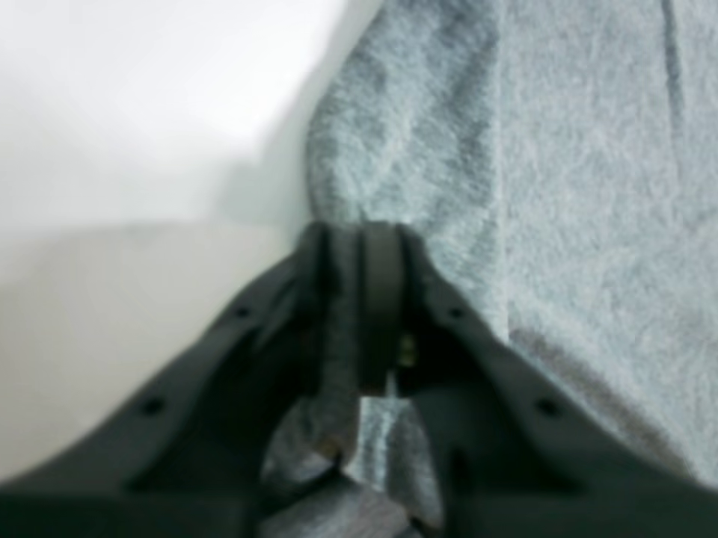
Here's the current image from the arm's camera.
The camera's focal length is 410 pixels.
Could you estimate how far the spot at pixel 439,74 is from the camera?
roughly 13.4cm
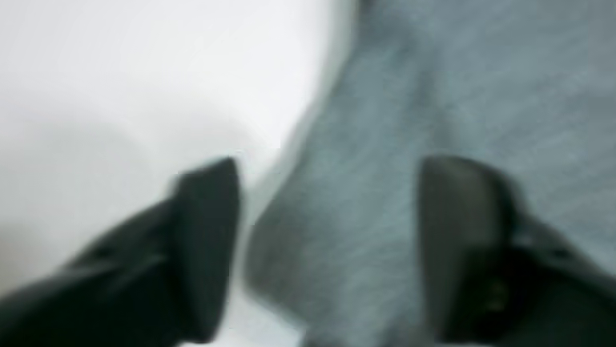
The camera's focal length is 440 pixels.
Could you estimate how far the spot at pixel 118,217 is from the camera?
roughly 17.3cm
